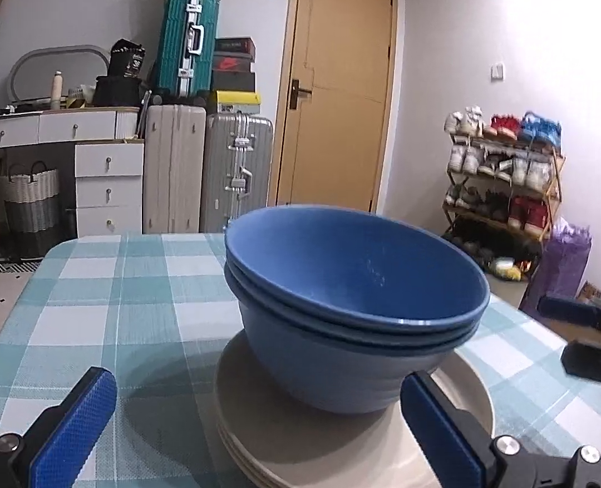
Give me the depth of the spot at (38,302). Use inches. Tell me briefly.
The spot at (38,302) has a depth from the camera of 14.9 inches.
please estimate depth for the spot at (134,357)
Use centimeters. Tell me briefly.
The camera is separated from the spot at (134,357) by 32.8 centimeters.
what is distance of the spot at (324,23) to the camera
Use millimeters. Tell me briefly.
Seen from the camera, the spot at (324,23) lies at a depth of 2656 millimeters.
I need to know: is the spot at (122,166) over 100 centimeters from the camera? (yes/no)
Yes.
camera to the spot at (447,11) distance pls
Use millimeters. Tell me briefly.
Relative to the camera, the spot at (447,11) sits at a depth of 2426 millimeters.
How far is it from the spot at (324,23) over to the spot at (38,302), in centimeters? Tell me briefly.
Measured point to point, the spot at (324,23) and the spot at (38,302) are 317.0 centimeters apart.
